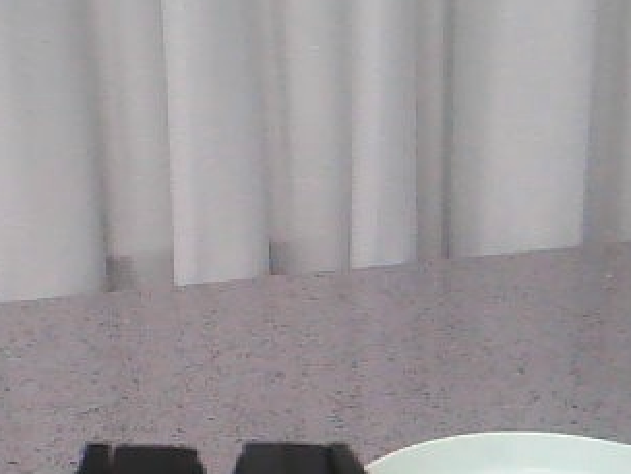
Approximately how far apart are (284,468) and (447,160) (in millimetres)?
678

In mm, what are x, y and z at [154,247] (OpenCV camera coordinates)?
(-122, 8, 758)

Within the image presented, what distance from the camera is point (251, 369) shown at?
0.594 metres

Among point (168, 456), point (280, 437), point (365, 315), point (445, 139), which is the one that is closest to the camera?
point (168, 456)

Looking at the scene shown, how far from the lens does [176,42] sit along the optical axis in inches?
26.51

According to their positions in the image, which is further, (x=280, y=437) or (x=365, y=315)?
(x=365, y=315)

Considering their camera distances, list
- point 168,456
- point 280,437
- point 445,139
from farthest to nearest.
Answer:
point 445,139 > point 280,437 > point 168,456

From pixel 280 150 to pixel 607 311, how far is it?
0.251m

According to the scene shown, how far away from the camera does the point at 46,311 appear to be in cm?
69.4

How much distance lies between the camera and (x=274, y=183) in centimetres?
74.8

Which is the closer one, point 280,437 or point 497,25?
point 280,437

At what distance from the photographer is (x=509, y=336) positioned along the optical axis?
2.061 feet

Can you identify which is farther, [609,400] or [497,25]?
[497,25]

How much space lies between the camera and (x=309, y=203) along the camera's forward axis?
0.759 meters

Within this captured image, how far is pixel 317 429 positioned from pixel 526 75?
1.096 feet

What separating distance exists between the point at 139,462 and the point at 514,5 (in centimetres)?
66.3

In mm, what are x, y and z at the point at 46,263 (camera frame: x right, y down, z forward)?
(-194, 19, 717)

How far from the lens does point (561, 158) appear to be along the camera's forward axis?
753 millimetres

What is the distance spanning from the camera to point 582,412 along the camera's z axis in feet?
1.753

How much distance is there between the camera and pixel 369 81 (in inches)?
27.74

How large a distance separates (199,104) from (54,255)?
15.2cm

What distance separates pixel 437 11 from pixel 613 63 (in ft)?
0.456

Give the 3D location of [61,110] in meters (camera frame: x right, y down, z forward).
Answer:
(-0.176, -0.088, 0.694)
